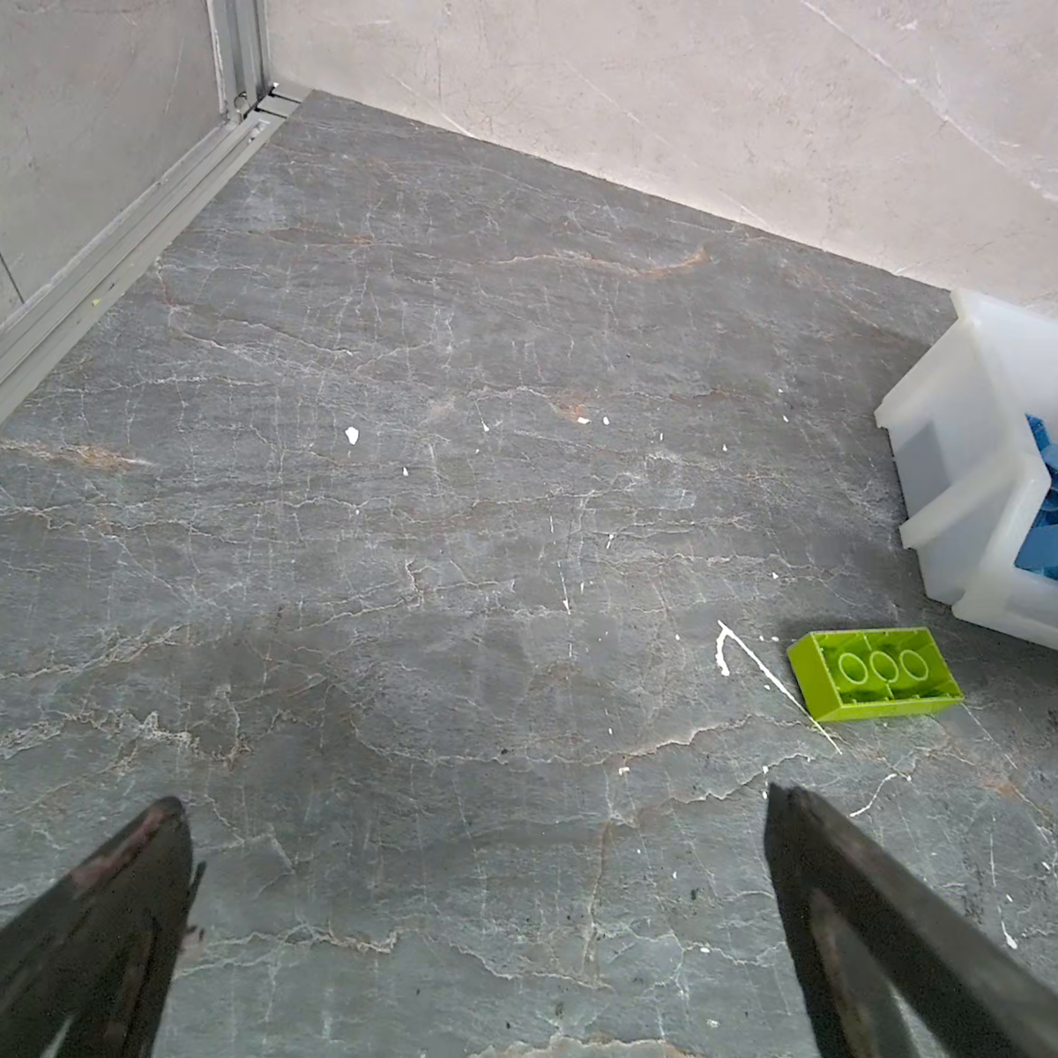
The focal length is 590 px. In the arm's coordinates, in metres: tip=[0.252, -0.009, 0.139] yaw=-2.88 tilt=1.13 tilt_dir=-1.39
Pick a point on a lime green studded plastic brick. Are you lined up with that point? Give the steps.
Lime green studded plastic brick: at (868, 674)
Going straight down, the gripper lands at: (415, 921)
Gap right in the picture ≈ 0.191 m
Gap up in the picture ≈ 0.083 m
Picture right, in the arm's axes = (cos(yaw), sin(yaw)) = (cos(-2.88), sin(-2.88)) = (-0.966, -0.259)
Picture up, in the arm's axes = (-sin(yaw), cos(yaw)) = (0.259, -0.966)
Move = gap right × picture right + gap up × picture up = 0.191 × (-0.966, -0.259) + 0.083 × (0.259, -0.966) = (-0.163, -0.130) m
Target = tip + move = (0.252, -0.009) + (-0.163, -0.130) = (0.089, -0.139) m
Distance to move = √((-0.163)² + (-0.130)²) = 0.208 m
Lined up (within 0.02 m)? 0.208 ≥ 0.02, so no
